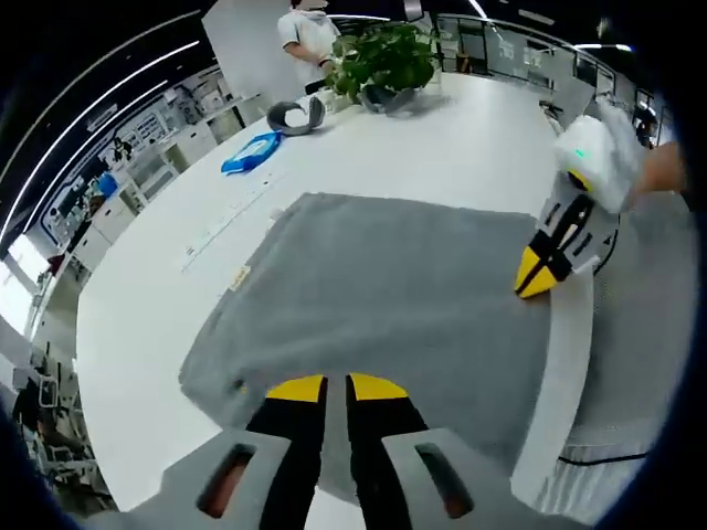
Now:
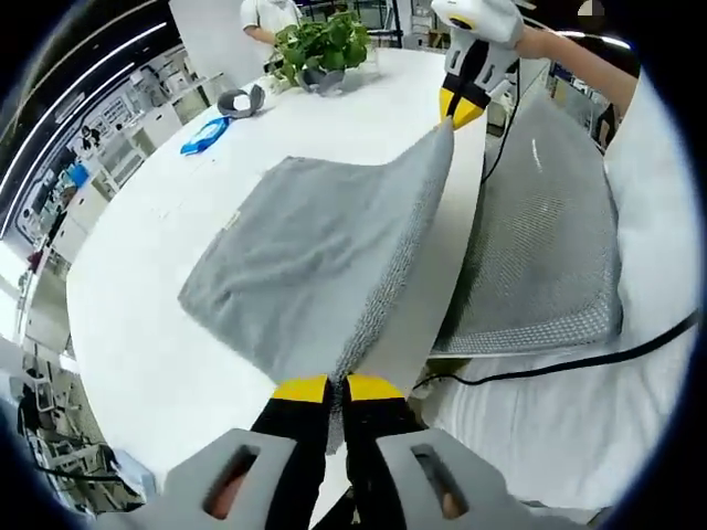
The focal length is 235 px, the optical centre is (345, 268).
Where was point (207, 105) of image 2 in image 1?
[243, 126]
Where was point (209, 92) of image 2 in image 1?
[244, 113]
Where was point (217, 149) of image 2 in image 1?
[268, 168]
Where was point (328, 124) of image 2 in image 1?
[414, 150]
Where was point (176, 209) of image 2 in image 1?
[216, 242]
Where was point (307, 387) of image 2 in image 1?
on the gripper
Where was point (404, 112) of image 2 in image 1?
[492, 143]
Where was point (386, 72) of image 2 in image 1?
[448, 95]
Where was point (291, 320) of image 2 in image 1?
hidden
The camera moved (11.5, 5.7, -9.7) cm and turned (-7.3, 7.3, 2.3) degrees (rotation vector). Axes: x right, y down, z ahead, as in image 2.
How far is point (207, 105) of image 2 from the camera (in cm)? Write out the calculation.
Match in image 1: (243, 126)
Lens distortion: too large to triangulate
Estimated depth ≈ 258.4 cm
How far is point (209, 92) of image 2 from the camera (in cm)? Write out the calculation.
Match in image 1: (244, 113)
Lens distortion: too large to triangulate
Estimated depth ≈ 227.6 cm
